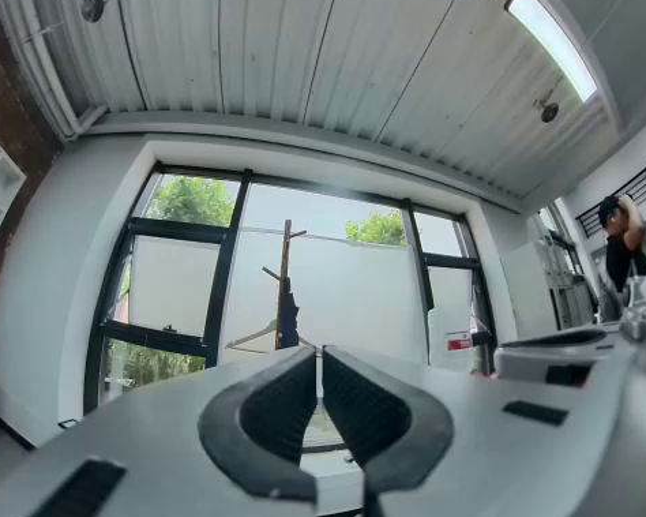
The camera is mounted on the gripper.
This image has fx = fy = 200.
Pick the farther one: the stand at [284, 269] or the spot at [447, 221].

The spot at [447, 221]

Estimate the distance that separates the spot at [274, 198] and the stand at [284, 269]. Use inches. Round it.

45 in

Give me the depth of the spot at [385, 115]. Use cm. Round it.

150 cm

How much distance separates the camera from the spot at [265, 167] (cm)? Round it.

172 cm

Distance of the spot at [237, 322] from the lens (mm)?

1357 mm

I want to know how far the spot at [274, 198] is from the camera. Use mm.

1825 mm

